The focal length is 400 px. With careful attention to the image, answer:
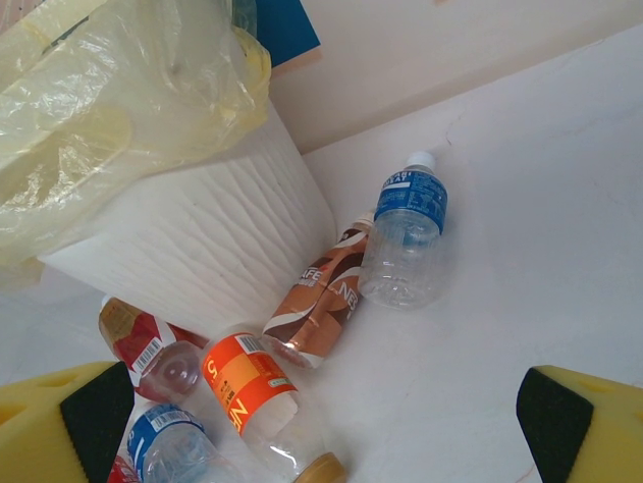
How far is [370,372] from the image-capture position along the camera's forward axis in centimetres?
34.6

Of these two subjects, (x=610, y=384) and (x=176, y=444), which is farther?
(x=176, y=444)

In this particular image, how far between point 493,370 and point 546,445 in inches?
9.55

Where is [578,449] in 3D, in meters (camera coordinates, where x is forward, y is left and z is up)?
(0.074, -0.048, -0.039)

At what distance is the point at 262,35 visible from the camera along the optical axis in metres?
0.447

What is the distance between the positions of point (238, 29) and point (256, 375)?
265mm

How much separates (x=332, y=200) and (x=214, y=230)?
0.704ft

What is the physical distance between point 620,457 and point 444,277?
0.309 m

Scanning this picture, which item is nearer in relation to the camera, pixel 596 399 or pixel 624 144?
pixel 596 399

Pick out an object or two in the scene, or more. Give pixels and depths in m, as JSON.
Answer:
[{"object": "orange-label bottle", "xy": [250, 388], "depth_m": 0.321}, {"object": "crushed brown bottle", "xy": [321, 302], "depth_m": 0.344}, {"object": "blue-label bottle", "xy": [408, 235], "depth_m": 0.352}, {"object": "bag liner", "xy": [127, 108], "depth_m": 0.212}]

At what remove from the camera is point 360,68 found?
48.2cm

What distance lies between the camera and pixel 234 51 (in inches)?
9.72

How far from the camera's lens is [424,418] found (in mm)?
306

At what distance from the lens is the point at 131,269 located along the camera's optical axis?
29.2 centimetres

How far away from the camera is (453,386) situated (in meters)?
0.310

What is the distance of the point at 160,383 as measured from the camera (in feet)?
1.261

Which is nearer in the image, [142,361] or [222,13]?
[222,13]

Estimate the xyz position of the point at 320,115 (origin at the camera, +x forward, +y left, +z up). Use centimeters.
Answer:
(53.0, 0.1, 16.7)
